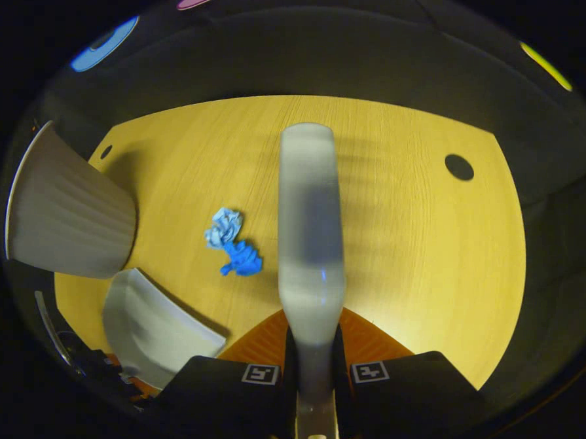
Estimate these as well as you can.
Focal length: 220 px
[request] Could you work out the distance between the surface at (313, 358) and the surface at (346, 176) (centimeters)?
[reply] roughly 21.4 centimetres
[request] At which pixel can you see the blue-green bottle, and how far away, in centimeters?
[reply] not found
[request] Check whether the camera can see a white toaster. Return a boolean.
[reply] false
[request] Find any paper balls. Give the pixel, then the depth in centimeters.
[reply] (233, 250), 20.9 centimetres
